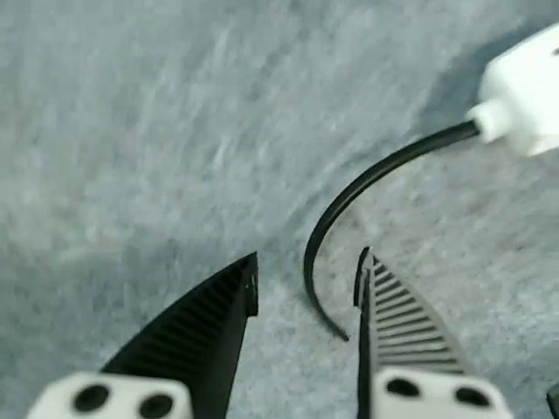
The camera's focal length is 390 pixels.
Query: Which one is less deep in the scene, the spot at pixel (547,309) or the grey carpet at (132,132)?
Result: grey carpet at (132,132)
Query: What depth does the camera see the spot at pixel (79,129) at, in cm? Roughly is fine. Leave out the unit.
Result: 12
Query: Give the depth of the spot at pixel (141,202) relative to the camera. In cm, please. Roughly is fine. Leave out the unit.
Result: 13
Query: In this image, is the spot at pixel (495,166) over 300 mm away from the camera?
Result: Nope
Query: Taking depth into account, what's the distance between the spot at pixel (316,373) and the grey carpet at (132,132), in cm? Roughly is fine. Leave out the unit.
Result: 13
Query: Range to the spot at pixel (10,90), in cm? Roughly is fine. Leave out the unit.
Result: 11
